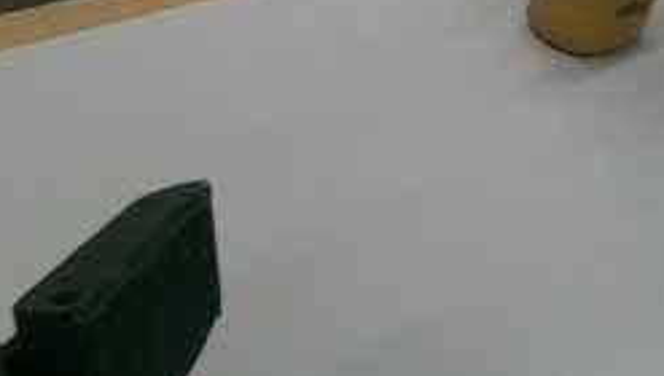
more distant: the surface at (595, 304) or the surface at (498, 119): surface at (498, 119)
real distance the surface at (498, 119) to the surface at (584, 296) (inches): 4.9
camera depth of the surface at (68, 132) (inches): 13.1
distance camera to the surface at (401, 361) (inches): 8.8
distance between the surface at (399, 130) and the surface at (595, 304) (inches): 5.5
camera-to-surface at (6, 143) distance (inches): 12.9
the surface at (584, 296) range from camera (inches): 9.4
